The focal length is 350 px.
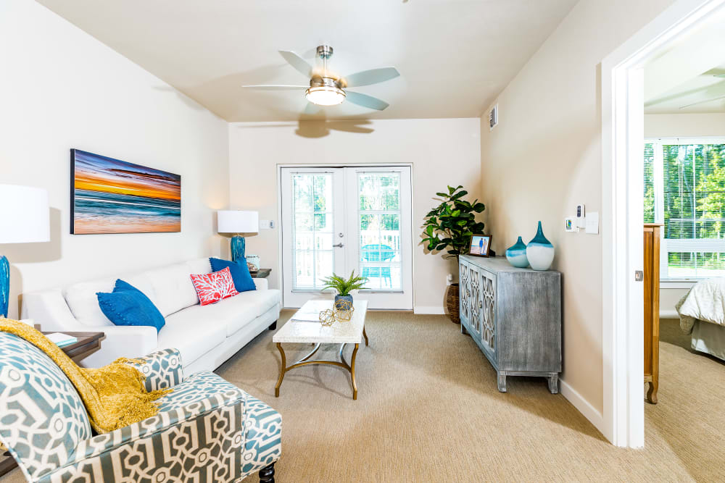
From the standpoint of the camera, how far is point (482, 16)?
7.87 ft

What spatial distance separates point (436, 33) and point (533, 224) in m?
1.70

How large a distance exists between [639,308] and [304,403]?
207 centimetres

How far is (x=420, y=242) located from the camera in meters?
4.77

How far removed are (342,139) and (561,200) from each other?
10.1ft

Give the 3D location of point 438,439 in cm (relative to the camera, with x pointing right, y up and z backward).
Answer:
(42, -111, -198)

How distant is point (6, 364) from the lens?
39.5 inches

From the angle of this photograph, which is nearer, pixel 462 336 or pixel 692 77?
pixel 692 77

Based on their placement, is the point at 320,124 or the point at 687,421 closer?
the point at 687,421

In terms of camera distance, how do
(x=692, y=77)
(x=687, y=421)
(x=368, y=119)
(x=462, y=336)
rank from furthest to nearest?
(x=368, y=119) → (x=462, y=336) → (x=692, y=77) → (x=687, y=421)

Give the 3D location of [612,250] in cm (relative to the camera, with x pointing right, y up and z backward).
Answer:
(134, -5, -190)

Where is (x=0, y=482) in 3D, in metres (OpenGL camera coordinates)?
(-1.70, -1.14, -1.67)

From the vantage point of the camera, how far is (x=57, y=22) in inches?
93.4

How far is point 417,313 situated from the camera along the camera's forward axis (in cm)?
481

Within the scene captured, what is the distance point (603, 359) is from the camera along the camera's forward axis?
6.56ft

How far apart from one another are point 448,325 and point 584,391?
2071 mm

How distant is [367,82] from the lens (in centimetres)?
273

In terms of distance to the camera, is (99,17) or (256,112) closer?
(99,17)

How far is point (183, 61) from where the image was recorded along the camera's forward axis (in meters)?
3.01

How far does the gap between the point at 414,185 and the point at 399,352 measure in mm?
2324

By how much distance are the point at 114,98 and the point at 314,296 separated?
125 inches

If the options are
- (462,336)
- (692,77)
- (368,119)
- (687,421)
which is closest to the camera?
(687,421)

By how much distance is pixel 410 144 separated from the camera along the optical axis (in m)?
4.77
